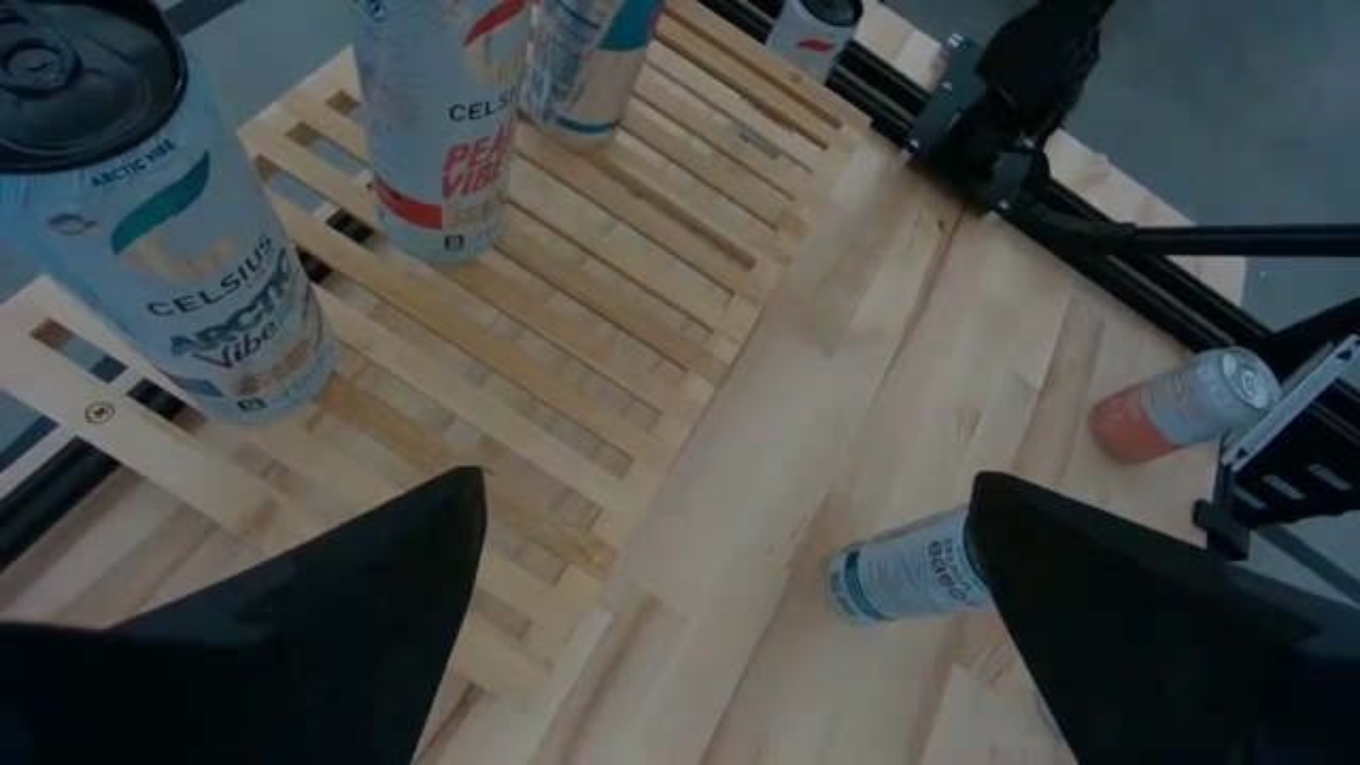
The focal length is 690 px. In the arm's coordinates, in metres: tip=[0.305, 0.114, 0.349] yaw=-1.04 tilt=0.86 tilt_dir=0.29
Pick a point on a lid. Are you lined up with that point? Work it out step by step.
Lid: pixel (92, 54)
Where the gripper would land if lowered straight down: (543, 685)
Error right in the image ≈ -0.134 m
Error up in the image ≈ 0.097 m
Image right, in the arm's axes = (cos(yaw), sin(yaw)) = (cos(-1.04), sin(-1.04)) = (0.506, -0.862)
Image up, in the arm's axes = (-sin(yaw), cos(yaw)) = (0.862, 0.506)
Move = error right × image right + error up × image up = -0.134 × (0.506, -0.862) + 0.097 × (0.862, 0.506) = (0.016, 0.165) m
Target = tip + move = (0.305, 0.114) + (0.016, 0.165) = (0.321, 0.279) m
Distance to move = √(0.016² + 0.165²) = 0.166 m
Lined up (within 0.02 m)? 0.166 ≥ 0.02, so no
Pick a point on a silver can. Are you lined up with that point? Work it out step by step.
Silver can: pixel (904, 574)
Where the gripper would land if lowered straight down: (543, 685)
Error right in the image ≈ 0.196 m
Error up in the image ≈ 0.058 m
Image right, in the arm's axes = (cos(yaw), sin(yaw)) = (cos(-1.04), sin(-1.04)) = (0.506, -0.862)
Image up, in the arm's axes = (-sin(yaw), cos(yaw)) = (0.862, 0.506)
Move = error right × image right + error up × image up = 0.196 × (0.506, -0.862) + 0.058 × (0.862, 0.506) = (0.149, -0.140) m
Target = tip + move = (0.305, 0.114) + (0.149, -0.140) = (0.454, -0.026) m
Distance to move = √(0.149² + (-0.140)²) = 0.204 m
Lined up (within 0.02 m)? 0.204 ≥ 0.02, so no
